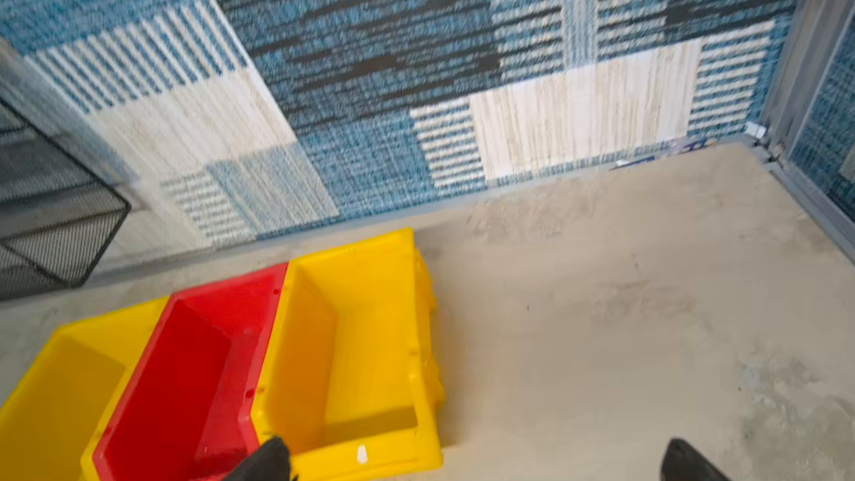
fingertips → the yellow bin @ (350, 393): 27.7 cm
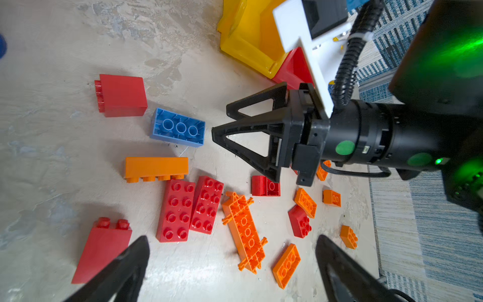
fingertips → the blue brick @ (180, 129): 15.8 cm
